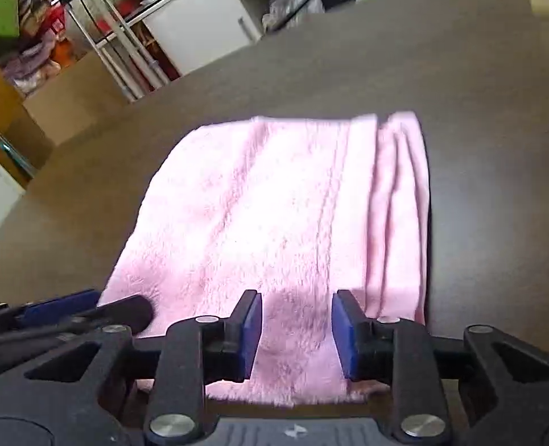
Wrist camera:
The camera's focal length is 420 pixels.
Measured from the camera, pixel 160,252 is 24 cm away.
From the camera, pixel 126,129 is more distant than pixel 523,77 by 33 cm.
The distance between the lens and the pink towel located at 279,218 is 22 cm.
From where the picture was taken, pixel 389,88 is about 28 cm away.
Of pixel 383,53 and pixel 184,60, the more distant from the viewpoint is pixel 184,60.
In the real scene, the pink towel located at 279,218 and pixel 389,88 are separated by 13 cm, point to point.
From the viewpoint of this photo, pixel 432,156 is 21 cm away.
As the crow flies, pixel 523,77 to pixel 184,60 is 155 cm.
